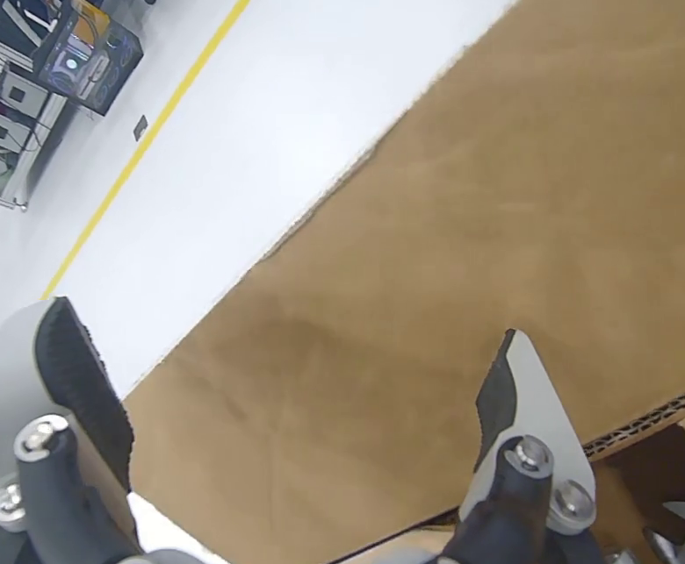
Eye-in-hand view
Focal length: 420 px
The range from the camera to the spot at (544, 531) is 8 centimeters.
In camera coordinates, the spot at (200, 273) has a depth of 155 centimeters.
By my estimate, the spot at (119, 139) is 221 centimeters from the camera.
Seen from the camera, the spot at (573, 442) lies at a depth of 9 centimeters.
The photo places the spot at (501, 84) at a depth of 10 centimeters.
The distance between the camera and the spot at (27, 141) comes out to 263 centimeters.
